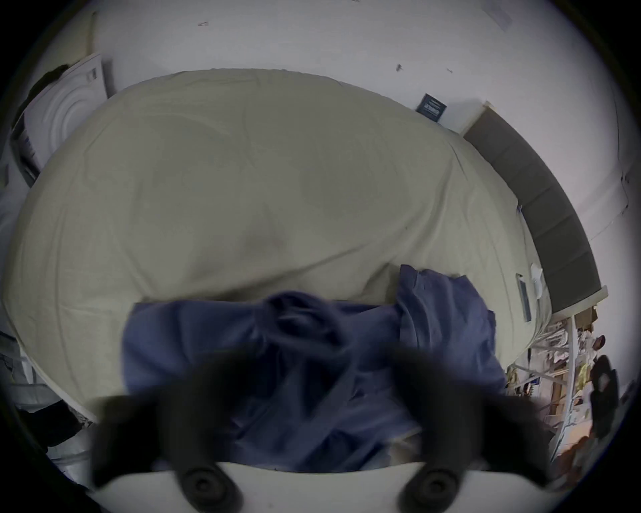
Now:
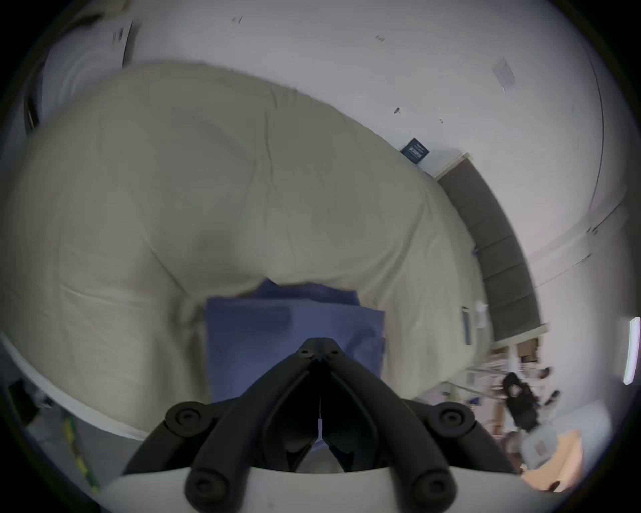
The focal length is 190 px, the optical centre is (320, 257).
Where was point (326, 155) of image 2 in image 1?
[313, 117]
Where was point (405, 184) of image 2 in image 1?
[425, 140]
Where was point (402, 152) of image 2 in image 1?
[417, 111]
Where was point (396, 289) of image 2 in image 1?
[430, 259]
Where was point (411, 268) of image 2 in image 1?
[450, 230]
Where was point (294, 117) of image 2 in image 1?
[274, 92]
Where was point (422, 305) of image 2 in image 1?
[470, 278]
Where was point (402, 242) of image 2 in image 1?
[431, 200]
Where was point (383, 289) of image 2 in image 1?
[411, 260]
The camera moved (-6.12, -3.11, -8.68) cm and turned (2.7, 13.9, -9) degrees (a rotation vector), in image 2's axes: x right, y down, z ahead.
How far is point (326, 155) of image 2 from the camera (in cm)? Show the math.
In image 1: (313, 117)
Lens distortion: too large to triangulate
Depth by eye ≈ 41.3 cm
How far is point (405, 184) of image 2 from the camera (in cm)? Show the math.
In image 1: (425, 140)
Lens distortion: too large to triangulate
Depth by eye ≈ 70.4 cm
